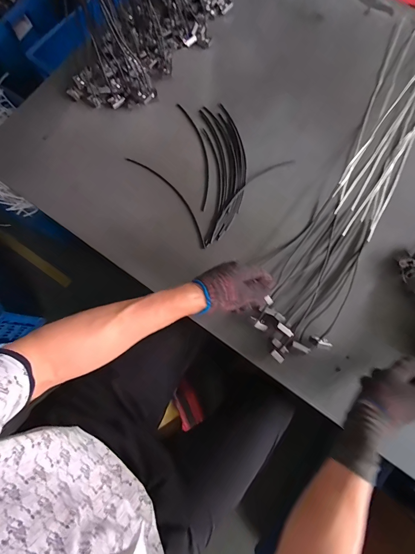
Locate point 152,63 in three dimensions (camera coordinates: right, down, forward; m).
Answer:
(-0.135, -0.523, 0.735)

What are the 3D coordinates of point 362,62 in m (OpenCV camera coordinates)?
(0.399, -0.551, 0.772)

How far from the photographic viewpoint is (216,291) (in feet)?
1.424

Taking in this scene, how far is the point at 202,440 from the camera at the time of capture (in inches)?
25.18

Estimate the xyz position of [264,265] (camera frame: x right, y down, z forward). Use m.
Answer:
(0.117, -0.025, 0.622)

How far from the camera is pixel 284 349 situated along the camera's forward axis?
576 millimetres

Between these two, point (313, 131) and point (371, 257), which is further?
point (313, 131)

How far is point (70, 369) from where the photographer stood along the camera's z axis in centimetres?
40.8

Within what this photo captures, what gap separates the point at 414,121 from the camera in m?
0.718

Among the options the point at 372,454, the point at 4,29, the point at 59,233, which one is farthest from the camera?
the point at 4,29

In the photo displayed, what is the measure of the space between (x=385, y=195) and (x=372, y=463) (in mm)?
539

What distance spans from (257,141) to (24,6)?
1.531 m

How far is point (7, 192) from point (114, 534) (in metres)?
1.253

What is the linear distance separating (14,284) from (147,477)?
40.65 inches

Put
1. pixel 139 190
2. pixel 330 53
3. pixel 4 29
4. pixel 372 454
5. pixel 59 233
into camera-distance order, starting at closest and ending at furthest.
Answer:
pixel 372 454, pixel 139 190, pixel 330 53, pixel 59 233, pixel 4 29

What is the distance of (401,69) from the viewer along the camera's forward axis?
0.759m

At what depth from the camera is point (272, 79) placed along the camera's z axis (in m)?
0.747

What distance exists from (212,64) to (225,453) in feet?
2.930

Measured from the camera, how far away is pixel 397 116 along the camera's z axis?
2.346ft

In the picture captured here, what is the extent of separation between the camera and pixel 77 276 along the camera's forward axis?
4.310 feet

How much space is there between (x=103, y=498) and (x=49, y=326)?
0.232 metres

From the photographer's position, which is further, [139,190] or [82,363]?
[139,190]

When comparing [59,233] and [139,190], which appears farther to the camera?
[59,233]
